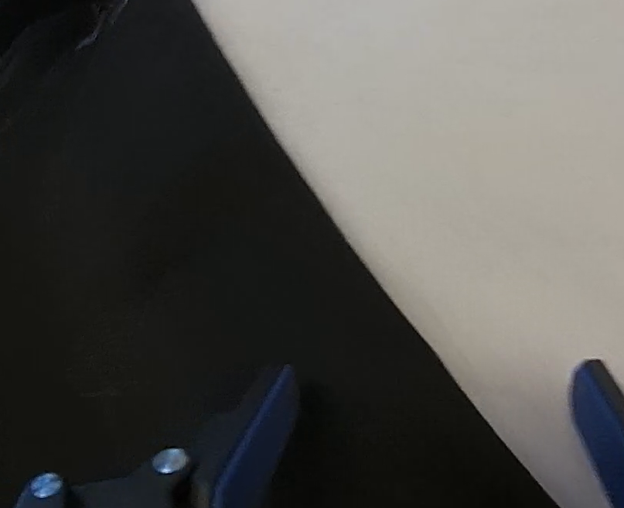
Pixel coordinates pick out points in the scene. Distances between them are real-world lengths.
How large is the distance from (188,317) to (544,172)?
13.8 centimetres

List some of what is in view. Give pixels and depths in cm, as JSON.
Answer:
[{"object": "pants", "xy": [107, 198], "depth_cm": 19.4}]

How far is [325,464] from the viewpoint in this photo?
12.9 cm

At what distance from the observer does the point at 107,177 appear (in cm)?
20.1

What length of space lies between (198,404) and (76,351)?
0.192ft

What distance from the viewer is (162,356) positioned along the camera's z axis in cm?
15.4

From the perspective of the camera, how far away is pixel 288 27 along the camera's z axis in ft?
0.731

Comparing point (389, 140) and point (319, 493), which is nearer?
point (319, 493)

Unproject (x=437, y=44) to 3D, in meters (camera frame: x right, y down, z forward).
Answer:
(0.052, -0.094, 0.194)

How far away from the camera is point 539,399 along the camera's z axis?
0.448ft

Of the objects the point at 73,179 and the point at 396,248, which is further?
the point at 73,179

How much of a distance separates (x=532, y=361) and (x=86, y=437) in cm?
16.1

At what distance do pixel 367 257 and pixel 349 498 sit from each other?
8.3 cm

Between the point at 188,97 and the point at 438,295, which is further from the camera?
the point at 188,97

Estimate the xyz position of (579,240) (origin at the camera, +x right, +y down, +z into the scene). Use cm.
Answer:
(9.3, -0.4, 14.9)

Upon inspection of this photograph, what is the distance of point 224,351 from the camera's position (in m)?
0.149

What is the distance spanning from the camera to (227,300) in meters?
0.155

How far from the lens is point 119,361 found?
0.520 ft
